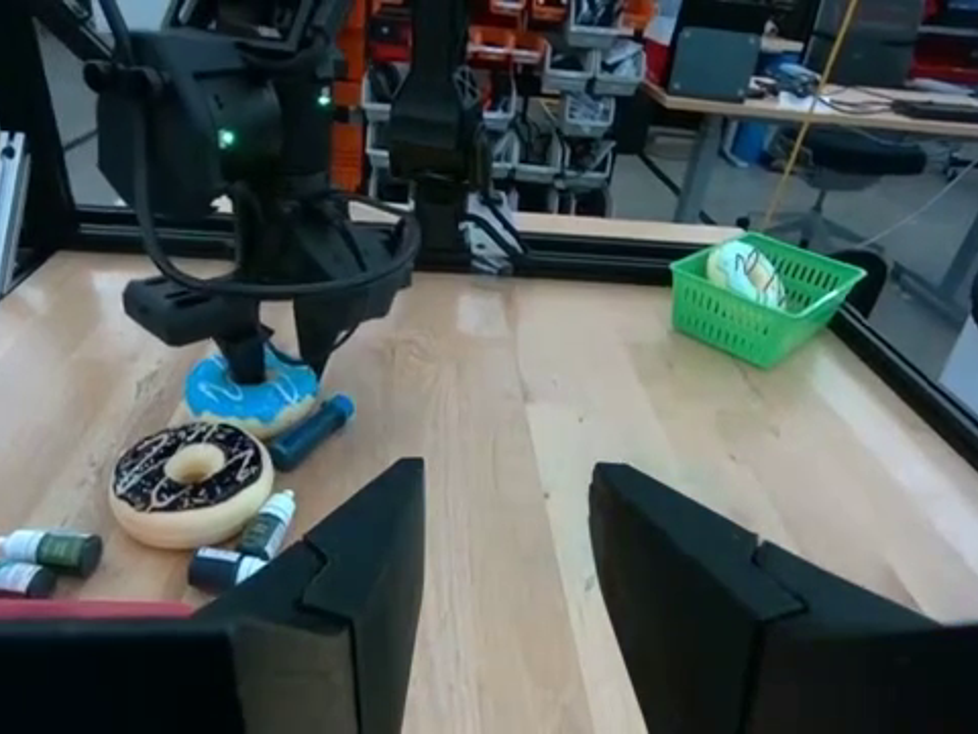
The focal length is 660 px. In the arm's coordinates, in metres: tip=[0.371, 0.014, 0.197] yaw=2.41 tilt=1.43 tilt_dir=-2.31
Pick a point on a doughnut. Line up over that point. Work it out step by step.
Doughnut: pixel (196, 472)
Where the gripper would land: below the picture
Gap right in the picture ≈ -0.131 m
Gap up in the picture ≈ 0.193 m
Picture right, in the arm's axes = (cos(yaw), sin(yaw)) = (cos(2.41), sin(2.41)) = (-0.744, 0.668)
Picture up, in the arm's axes = (-sin(yaw), cos(yaw)) = (-0.668, -0.744)
Move = gap right × picture right + gap up × picture up = -0.131 × (-0.744, 0.668) + 0.193 × (-0.668, -0.744) = (-0.031, -0.231) m
New position = tip + move = (0.371, 0.014) + (-0.031, -0.231) = (0.340, -0.217) m
Length of the move = √((-0.031)² + (-0.231)²) = 0.233 m
Already lined up (within 0.02 m)? 0.233 ≥ 0.02, so no
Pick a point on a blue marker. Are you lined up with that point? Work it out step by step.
Blue marker: pixel (296, 445)
Where the gripper would land: below the picture
Gap right in the picture ≈ -0.086 m
Gap up in the picture ≈ 0.231 m
Picture right, in the arm's axes = (cos(yaw), sin(yaw)) = (cos(2.41), sin(2.41)) = (-0.744, 0.668)
Picture up, in the arm's axes = (-sin(yaw), cos(yaw)) = (-0.668, -0.744)
Move = gap right × picture right + gap up × picture up = -0.086 × (-0.744, 0.668) + 0.231 × (-0.668, -0.744) = (-0.090, -0.229) m
New position = tip + move = (0.371, 0.014) + (-0.090, -0.229) = (0.281, -0.215) m
Length of the move = √((-0.090)² + (-0.229)²) = 0.246 m
Lined up (within 0.02 m)? 0.246 ≥ 0.02, so no
